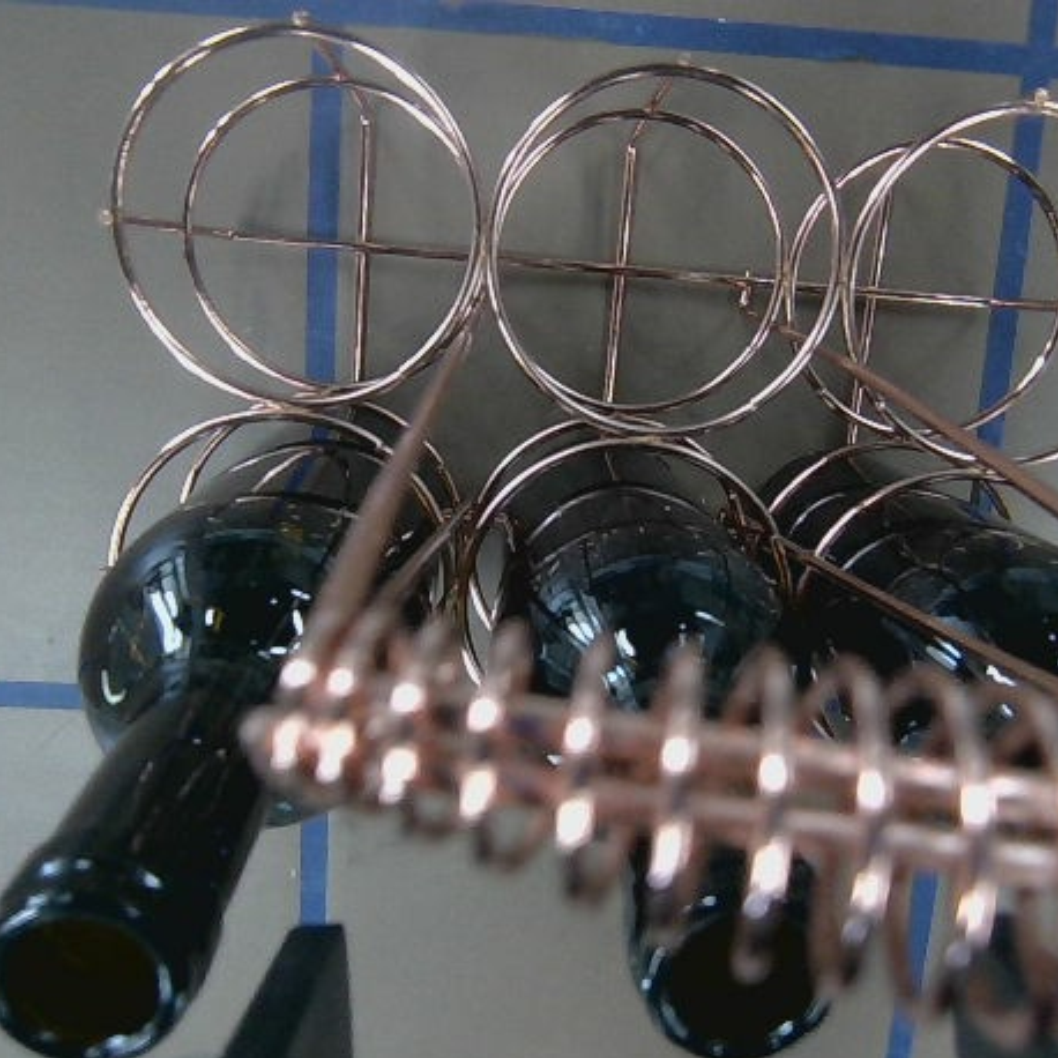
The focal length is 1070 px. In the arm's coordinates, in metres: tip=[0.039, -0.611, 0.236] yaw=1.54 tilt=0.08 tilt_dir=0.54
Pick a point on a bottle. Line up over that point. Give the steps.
Bottle: pixel (102, 936)
Spot straight below the gripper: (647, 948)
Offset right in the picture ≈ -0.070 m
Offset up in the picture ≈ 0.019 m
Picture right, in the arm's axes = (cos(yaw), sin(yaw)) = (cos(1.54), sin(1.54)) = (0.031, 1.000)
Picture up, in the arm's axes = (-sin(yaw), cos(yaw)) = (-1.000, 0.031)
Move = offset right × picture right + offset up × picture up = -0.070 × (0.031, 1.000) + 0.019 × (-1.000, 0.031) = (-0.021, -0.069) m
New position = tip + move = (0.039, -0.611) + (-0.021, -0.069) = (0.018, -0.680) m
Length of the move = √((-0.021)² + (-0.069)²) = 0.072 m
Lined up before the move (within 0.02 m)? 0.072 ≥ 0.02, so no
